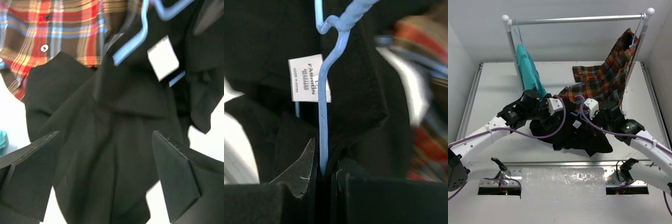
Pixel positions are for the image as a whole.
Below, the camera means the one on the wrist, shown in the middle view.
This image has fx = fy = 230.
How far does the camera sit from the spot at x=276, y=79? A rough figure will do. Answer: It's about 203 millimetres away.
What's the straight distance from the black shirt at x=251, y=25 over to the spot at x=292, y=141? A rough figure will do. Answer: I get 122 millimetres.
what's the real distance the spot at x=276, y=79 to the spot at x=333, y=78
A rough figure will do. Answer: 87 millimetres
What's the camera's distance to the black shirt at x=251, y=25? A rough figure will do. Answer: 211 millimetres.
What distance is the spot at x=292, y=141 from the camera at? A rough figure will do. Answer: Estimated at 168 millimetres.
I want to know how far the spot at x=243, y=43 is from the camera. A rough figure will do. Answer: Around 214 millimetres.
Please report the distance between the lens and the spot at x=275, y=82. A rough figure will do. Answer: It's roughly 204 millimetres from the lens.
